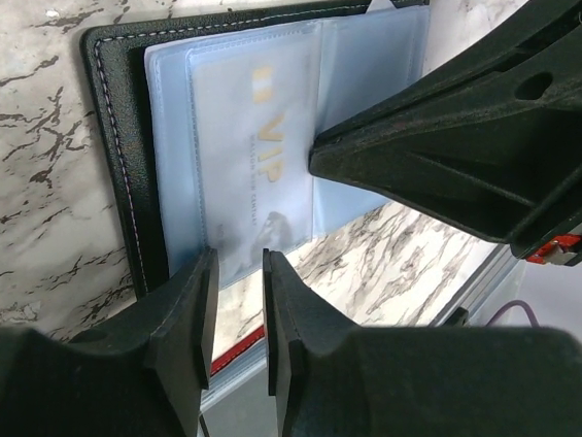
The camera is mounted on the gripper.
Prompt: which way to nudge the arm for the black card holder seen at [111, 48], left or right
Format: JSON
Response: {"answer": "left"}

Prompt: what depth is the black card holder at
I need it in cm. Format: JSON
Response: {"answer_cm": 10.5}

